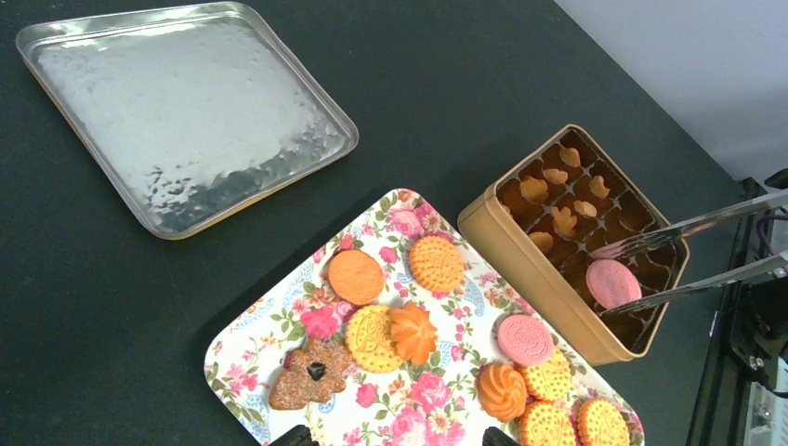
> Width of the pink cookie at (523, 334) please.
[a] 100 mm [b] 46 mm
[b] 46 mm
